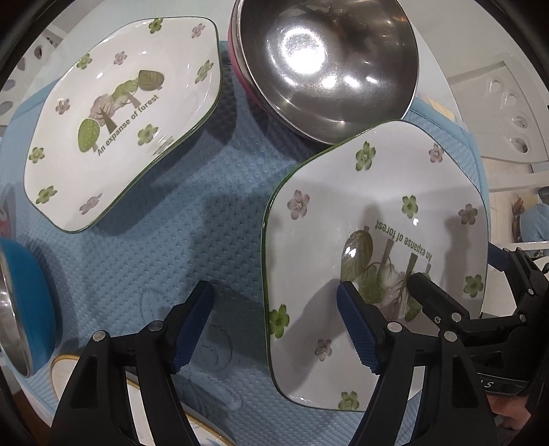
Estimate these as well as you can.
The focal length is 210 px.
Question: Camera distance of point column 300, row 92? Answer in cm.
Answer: 11

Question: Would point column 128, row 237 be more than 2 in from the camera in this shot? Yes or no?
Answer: yes

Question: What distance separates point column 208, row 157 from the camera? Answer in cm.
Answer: 10

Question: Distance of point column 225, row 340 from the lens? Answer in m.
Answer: 0.10

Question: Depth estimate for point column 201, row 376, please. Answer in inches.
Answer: 4

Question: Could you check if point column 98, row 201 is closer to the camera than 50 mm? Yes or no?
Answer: no

